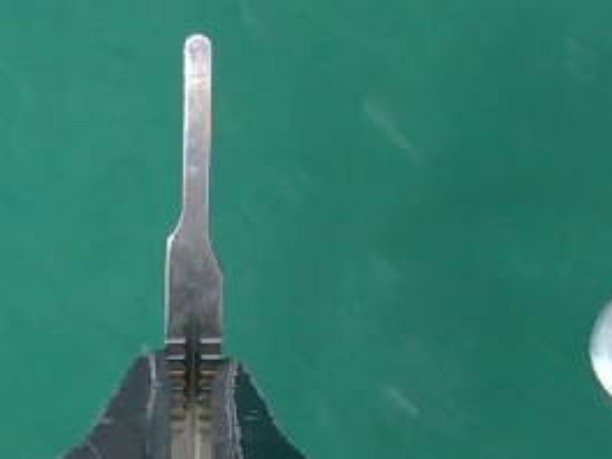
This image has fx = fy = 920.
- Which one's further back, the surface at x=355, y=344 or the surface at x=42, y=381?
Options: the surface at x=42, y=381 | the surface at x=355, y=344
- the surface at x=42, y=381
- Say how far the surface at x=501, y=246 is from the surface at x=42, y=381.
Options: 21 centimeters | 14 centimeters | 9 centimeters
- 14 centimeters
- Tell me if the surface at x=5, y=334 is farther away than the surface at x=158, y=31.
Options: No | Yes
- Yes
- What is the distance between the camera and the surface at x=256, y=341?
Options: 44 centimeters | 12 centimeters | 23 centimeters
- 23 centimeters
